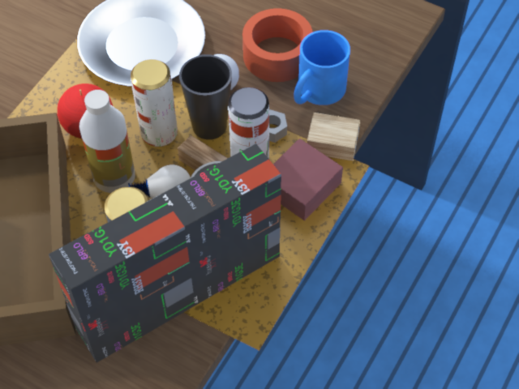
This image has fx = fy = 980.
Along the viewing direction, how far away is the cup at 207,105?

about 1.32 metres

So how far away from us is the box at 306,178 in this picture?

about 1.31 metres

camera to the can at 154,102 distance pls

about 1.31 metres

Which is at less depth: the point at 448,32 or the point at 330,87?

the point at 330,87

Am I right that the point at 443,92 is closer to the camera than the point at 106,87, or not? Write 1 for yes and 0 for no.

0

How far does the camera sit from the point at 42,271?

about 1.28 metres

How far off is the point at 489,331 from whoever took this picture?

about 1.90 metres

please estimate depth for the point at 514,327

about 1.91 metres

